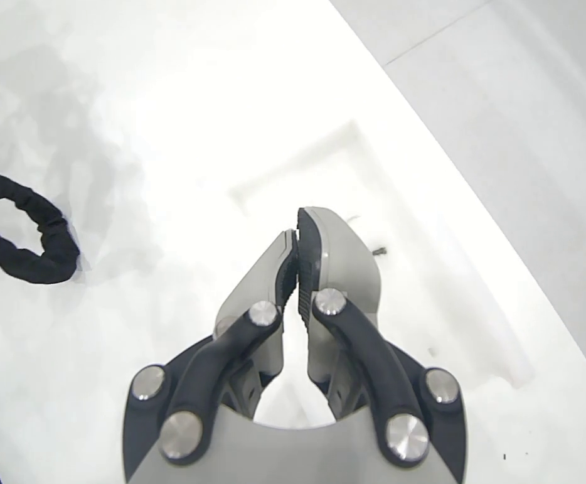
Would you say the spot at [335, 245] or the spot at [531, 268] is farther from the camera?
spot at [531, 268]
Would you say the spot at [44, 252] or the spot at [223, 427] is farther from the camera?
spot at [44, 252]
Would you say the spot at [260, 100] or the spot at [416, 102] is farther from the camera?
spot at [416, 102]
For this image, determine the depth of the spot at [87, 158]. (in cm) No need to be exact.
33
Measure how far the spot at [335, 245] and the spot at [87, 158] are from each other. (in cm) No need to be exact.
34
